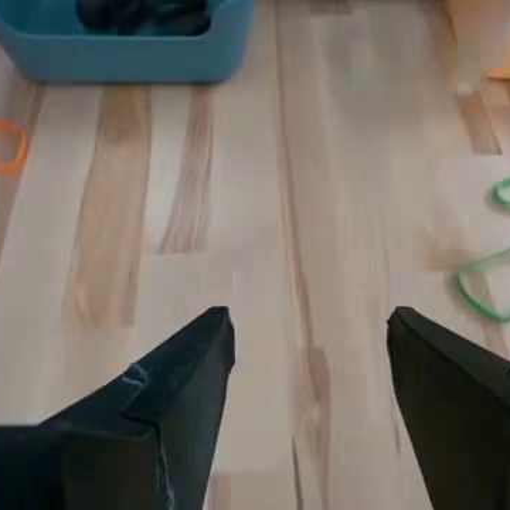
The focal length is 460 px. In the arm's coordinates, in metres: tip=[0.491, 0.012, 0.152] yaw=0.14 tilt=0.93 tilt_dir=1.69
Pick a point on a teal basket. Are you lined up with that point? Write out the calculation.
Teal basket: at (57, 54)
Where the gripper would land if lowered straight down: (287, 448)
Offset right in the image ≈ -0.165 m
Offset up in the image ≈ 0.251 m
Image right, in the arm's axes = (cos(yaw), sin(yaw)) = (cos(0.14), sin(0.14)) = (0.990, 0.140)
Image up, in the arm's axes = (-sin(yaw), cos(yaw)) = (-0.140, 0.990)
Move = offset right × image right + offset up × image up = -0.165 × (0.990, 0.140) + 0.251 × (-0.140, 0.990) = (-0.198, 0.225) m
Target = tip + move = (0.491, 0.012) + (-0.198, 0.225) = (0.293, 0.237) m
Distance to move = √((-0.198)² + 0.225²) = 0.300 m
Lined up (within 0.02 m)? 0.300 ≥ 0.02, so no
